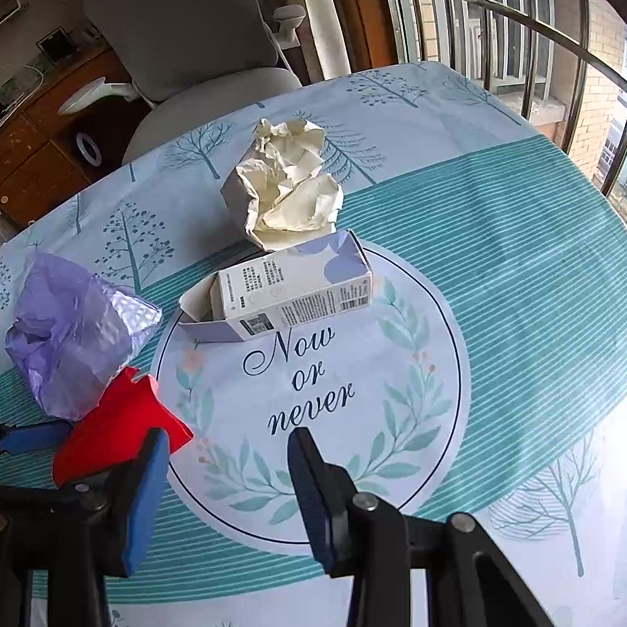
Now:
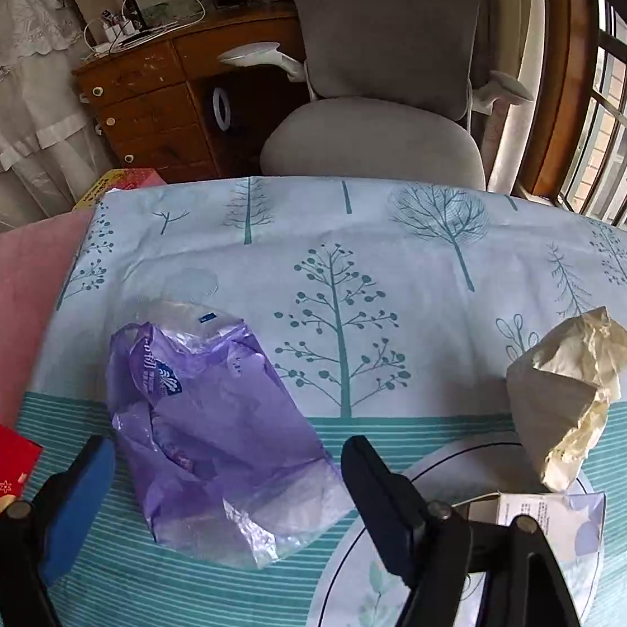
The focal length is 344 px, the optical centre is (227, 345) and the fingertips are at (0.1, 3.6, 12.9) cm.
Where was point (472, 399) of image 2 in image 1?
[219, 239]
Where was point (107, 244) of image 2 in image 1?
[7, 277]
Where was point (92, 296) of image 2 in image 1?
[5, 311]
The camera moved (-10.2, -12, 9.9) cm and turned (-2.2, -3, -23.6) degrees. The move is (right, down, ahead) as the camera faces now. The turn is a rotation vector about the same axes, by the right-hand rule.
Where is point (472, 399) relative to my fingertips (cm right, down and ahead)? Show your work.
In image 1: (219, 239)
Lens distortion: too large to triangulate
Depth ≈ 16.8 cm
Right of the camera ≈ 14.9 cm
Down from the camera ≈ 3.3 cm
Offset = (right, down, depth) − fingertips = (14.9, 3.3, 16.8) − (0.1, 3.6, 12.9) = (14.8, -0.3, 3.9) cm
If I closed now, would that point be between the fingertips? no
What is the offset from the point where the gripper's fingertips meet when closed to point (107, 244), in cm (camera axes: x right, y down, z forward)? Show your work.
In image 1: (7, 277)
Lens distortion: too large to triangulate
Depth ≈ 30.5 cm
Right of the camera ≈ -11.5 cm
Down from the camera ≈ -9.8 cm
Offset = (right, down, depth) − fingertips = (-11.5, -9.8, 30.5) − (0.1, 3.6, 12.9) = (-11.6, -13.4, 17.6) cm
If I closed now, would that point be between the fingertips? no
